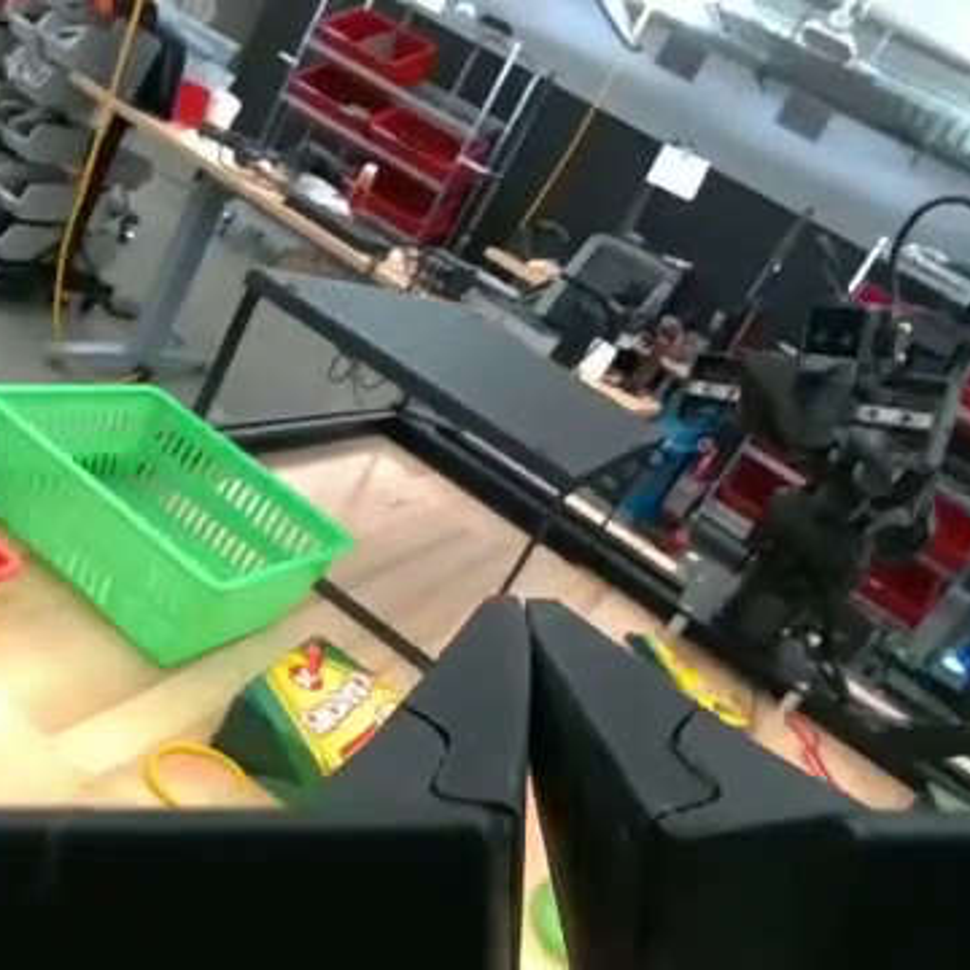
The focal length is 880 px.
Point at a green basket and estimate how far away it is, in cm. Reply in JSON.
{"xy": [106, 513], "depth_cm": 35.6}
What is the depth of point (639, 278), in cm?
290.8
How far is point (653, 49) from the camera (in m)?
4.292
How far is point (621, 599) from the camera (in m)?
0.736
